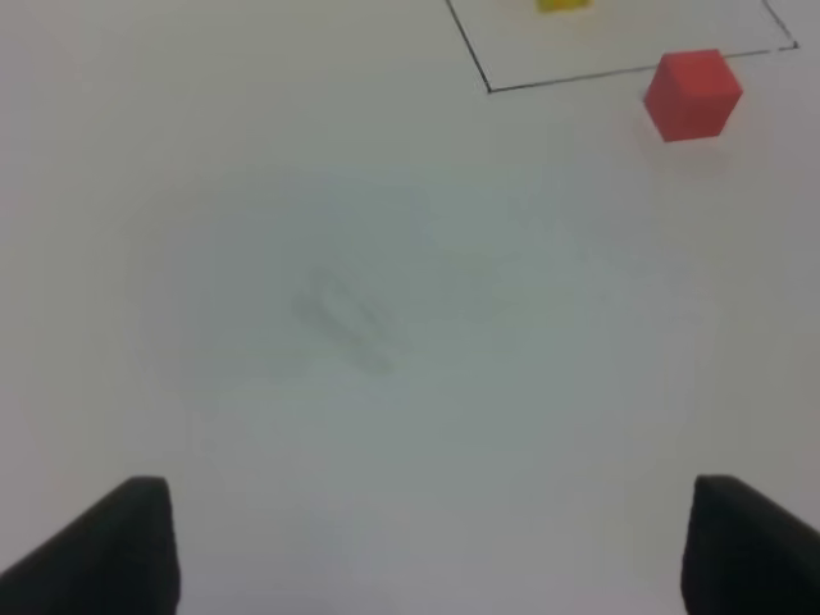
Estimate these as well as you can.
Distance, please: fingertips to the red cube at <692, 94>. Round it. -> The gap is 15 in.
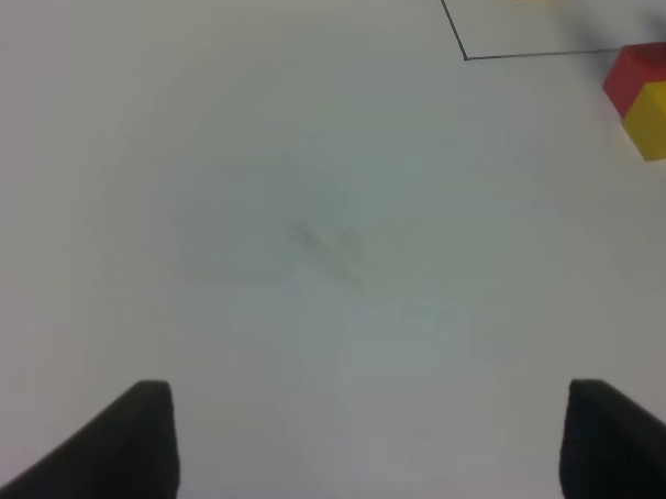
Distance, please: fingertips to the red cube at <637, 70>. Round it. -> The gap is 15 in.
